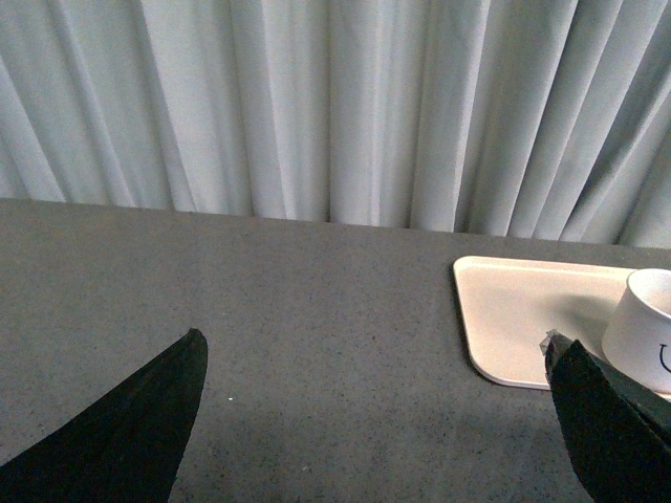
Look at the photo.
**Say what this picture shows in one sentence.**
A dark grey tabletop in front of a pale grey curtain, with a white cup-like object on a light beige tray at the right and black gripper fingers at the lower edges.

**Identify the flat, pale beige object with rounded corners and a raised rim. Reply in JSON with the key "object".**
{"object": "tray"}

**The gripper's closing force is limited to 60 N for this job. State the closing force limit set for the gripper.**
60 N

**left or right to line up w/ the plate near (524, 315)? Format: JSON**
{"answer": "right"}

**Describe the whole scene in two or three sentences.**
A mostly empty dark grey surface stretches back to a pleated light grey curtain. On the right, a pale beige tray with rounded corners holds a white, rounded cup-like object that is cut off by the frame. Two black gripper fingers reach in from the lower left and lower right.

